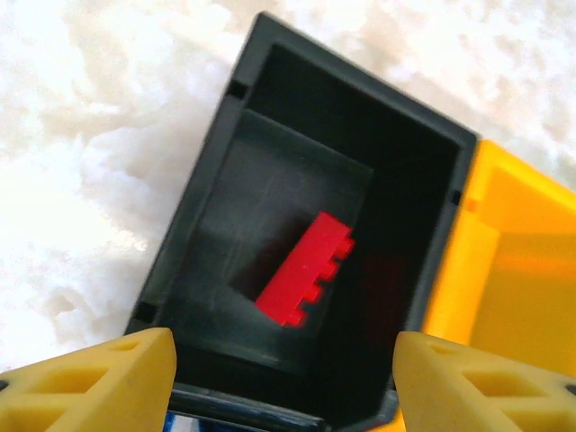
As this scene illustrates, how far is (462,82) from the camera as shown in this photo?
0.877ft

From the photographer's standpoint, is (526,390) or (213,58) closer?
(526,390)

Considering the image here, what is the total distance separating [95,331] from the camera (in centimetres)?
19.1

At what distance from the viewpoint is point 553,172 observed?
29.5cm

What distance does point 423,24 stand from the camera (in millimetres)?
257

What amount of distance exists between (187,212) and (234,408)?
0.320 feet

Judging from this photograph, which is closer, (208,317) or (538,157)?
(208,317)

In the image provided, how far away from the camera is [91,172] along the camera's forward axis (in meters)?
0.192

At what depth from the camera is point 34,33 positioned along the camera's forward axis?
18.5 cm

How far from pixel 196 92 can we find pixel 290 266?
0.116m

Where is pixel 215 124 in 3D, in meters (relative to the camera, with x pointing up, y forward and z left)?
(0.036, 0.134, 0.025)

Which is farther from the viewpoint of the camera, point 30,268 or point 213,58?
point 213,58

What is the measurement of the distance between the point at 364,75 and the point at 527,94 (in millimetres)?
215

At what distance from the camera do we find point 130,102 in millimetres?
198

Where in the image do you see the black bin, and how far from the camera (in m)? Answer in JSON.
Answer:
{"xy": [210, 171], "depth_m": 0.133}

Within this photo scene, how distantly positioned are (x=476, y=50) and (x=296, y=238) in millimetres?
207

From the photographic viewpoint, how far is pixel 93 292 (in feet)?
0.627

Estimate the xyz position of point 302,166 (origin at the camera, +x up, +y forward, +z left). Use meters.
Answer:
(0.033, 0.226, -0.013)
